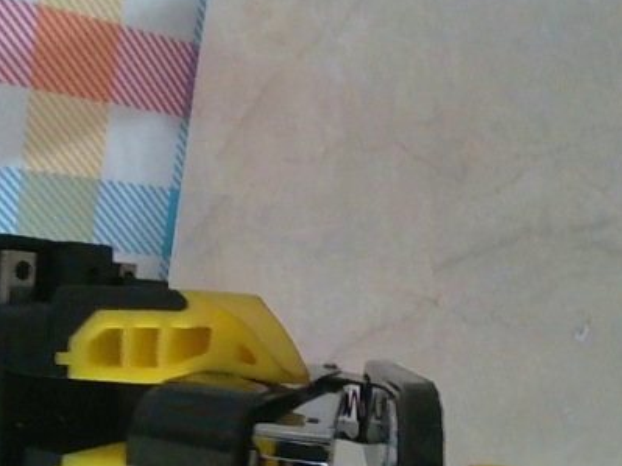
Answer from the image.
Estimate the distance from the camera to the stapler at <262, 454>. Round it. 12cm.
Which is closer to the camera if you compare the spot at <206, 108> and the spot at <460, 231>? The spot at <460, 231>.
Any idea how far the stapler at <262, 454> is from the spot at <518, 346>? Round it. 20cm.
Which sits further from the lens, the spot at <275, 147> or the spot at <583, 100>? The spot at <275, 147>.
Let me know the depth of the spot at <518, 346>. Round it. 29cm.
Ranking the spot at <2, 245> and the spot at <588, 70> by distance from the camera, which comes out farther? The spot at <588, 70>.
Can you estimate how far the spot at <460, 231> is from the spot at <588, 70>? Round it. 10cm.
